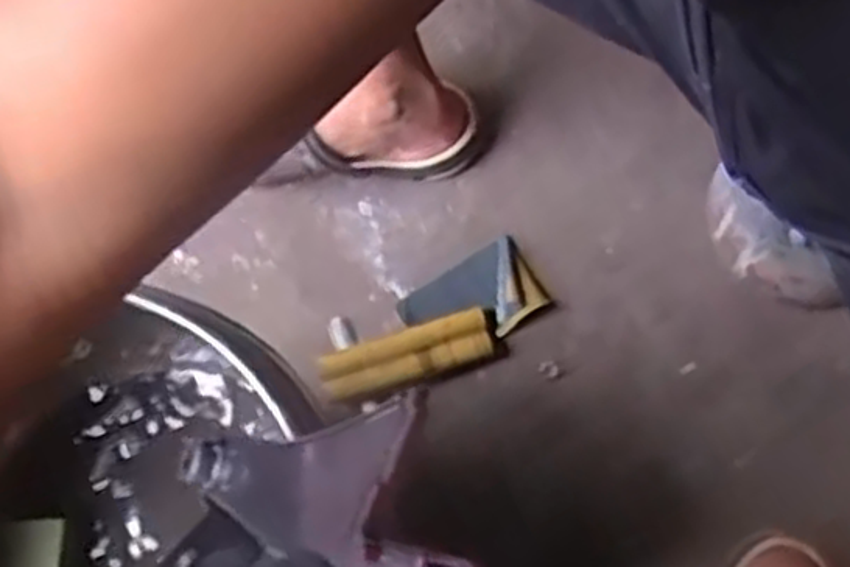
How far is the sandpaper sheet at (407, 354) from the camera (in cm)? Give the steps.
Opposite edges: (321, 382), (494, 327)
Real size ≈ 14.8 cm
Size in pixels = √((494 - 321)² + (382 - 327)²) = 182 px
Focal length ≈ 1060 px
Distance = focal length · real size / size in pixels = 1060 · 14.8 / 182 = 86.2 cm
